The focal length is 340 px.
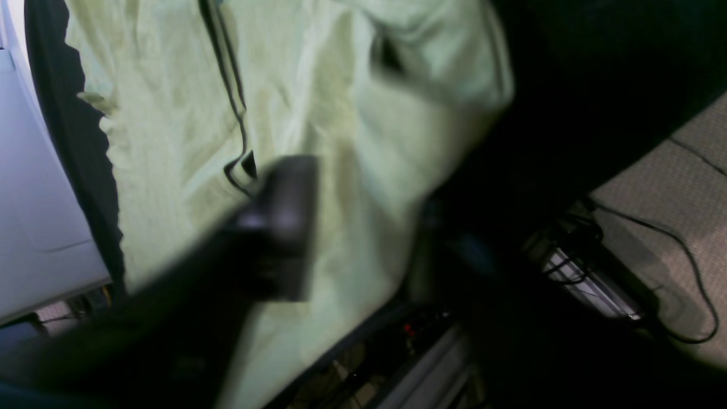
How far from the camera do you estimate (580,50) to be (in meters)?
0.09

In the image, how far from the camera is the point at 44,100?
0.58 metres

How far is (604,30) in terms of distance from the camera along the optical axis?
85 millimetres

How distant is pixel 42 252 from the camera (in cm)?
70.7

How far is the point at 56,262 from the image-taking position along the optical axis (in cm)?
71.1

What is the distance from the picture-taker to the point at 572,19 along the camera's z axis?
8.8 centimetres

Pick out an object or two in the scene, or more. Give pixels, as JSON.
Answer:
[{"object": "T-shirt", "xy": [176, 122]}]

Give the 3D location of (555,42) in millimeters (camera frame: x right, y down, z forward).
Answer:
(52, -44, 92)

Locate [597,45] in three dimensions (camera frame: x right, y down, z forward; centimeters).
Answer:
(6.0, -4.1, 8.7)

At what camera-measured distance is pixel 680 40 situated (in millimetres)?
78

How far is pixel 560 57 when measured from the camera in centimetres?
9.2
